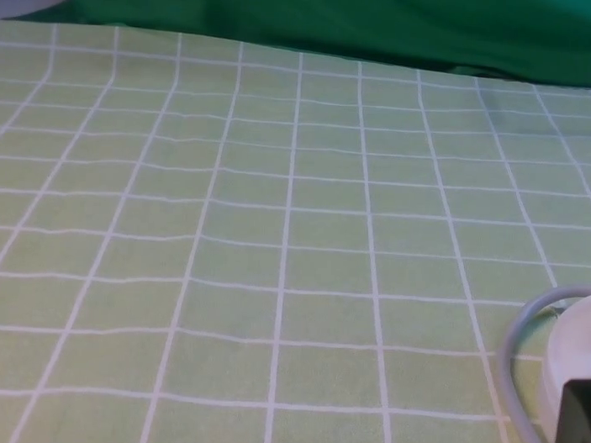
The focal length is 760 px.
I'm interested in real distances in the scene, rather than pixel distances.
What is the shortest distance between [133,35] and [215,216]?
0.26 meters

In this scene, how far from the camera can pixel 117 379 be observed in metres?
0.33

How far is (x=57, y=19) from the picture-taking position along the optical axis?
0.68m

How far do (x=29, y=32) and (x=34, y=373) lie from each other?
39.1 cm

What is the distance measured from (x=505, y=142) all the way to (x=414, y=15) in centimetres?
15.6

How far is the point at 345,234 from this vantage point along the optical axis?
438 mm

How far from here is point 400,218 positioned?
454 mm

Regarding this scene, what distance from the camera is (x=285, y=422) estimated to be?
1.032 feet

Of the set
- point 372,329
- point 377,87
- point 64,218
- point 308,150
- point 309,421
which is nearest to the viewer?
point 309,421

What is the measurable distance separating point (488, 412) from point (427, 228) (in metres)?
0.15

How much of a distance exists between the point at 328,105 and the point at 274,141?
7.3 centimetres

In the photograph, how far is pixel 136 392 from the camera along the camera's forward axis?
0.33m

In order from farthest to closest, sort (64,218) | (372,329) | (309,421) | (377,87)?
(377,87)
(64,218)
(372,329)
(309,421)

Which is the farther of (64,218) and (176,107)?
(176,107)

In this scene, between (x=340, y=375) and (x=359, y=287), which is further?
(x=359, y=287)

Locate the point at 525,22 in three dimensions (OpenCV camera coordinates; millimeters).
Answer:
(187, -162, 617)

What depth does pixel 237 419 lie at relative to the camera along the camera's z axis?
31.6cm

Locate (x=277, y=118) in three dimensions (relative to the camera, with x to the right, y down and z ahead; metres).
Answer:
(-0.013, -0.075, 0.561)

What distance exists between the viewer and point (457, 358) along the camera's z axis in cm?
35.1

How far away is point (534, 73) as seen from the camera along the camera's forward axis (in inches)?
24.88

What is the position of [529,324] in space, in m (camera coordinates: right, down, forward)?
(0.116, 0.051, 0.371)

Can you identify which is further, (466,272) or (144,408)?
(466,272)

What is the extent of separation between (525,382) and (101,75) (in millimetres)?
411
